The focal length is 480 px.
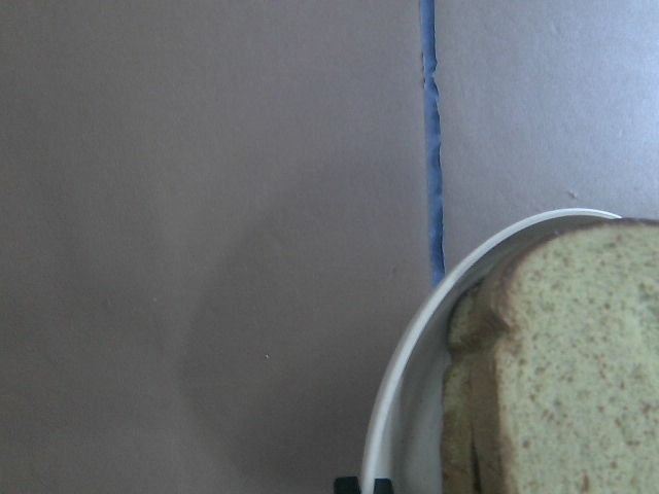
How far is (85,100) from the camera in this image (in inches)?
7.28

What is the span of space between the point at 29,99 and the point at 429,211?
0.186 metres

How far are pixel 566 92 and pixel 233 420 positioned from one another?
0.909ft

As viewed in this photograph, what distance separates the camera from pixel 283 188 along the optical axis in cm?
21.9

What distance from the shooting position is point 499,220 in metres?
0.276

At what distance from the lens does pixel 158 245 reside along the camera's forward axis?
19.5cm

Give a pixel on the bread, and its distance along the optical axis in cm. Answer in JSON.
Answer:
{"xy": [577, 371], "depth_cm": 13.8}

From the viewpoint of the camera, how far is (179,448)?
197 millimetres

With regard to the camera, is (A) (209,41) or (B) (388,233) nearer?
(A) (209,41)

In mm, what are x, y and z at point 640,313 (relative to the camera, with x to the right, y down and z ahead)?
(95, 19, 145)

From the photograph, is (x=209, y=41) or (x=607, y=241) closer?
(x=607, y=241)

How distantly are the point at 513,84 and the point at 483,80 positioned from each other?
0.93 inches

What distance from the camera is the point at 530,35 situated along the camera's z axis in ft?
0.955

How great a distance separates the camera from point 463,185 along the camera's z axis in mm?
265

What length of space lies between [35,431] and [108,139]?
11.3cm

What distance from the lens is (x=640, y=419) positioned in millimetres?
139

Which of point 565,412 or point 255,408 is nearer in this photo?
point 565,412

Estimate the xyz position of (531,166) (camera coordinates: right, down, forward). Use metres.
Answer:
(0.122, -0.050, 0.289)
